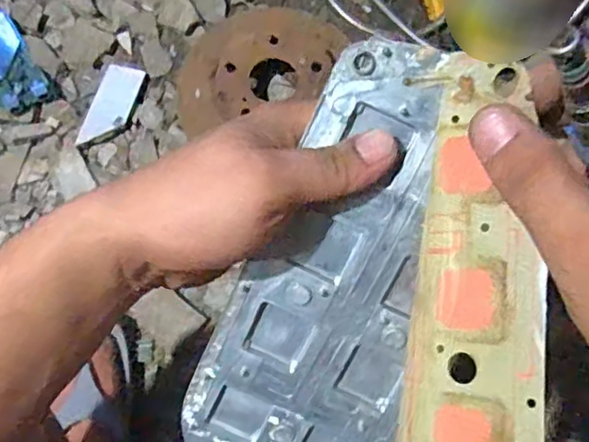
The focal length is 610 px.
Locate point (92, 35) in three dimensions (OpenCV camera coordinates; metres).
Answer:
(-0.277, -0.253, 0.846)

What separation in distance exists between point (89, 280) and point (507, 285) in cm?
15.1

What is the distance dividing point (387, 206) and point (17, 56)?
2.380 ft

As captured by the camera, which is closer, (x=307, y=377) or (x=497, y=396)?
(x=497, y=396)

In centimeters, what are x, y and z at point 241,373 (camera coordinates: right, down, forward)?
(-2.5, 7.1, 28.2)

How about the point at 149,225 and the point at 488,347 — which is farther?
the point at 149,225

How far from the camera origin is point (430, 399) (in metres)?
0.22

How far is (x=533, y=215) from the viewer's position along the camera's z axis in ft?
0.62

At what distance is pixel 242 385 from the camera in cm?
28.4

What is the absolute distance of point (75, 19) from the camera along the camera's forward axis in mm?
854

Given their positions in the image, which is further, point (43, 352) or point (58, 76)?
point (58, 76)

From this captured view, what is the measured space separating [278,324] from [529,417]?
11.9 cm

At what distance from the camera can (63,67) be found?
82.6 cm

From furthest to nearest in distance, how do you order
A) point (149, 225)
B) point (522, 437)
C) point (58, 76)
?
point (58, 76) > point (149, 225) > point (522, 437)

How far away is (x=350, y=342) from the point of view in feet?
0.89

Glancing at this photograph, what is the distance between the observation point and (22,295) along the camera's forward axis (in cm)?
22.0

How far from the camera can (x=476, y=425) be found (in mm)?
207

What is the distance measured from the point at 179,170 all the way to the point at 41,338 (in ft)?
0.27

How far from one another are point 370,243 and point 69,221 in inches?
4.75

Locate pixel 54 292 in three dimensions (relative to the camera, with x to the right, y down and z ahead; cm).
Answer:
(-8.8, 2.7, 22.4)

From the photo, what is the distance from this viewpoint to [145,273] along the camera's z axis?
0.24 metres

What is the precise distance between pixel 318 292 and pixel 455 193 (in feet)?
0.26

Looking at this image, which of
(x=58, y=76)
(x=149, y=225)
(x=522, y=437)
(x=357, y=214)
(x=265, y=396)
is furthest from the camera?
(x=58, y=76)
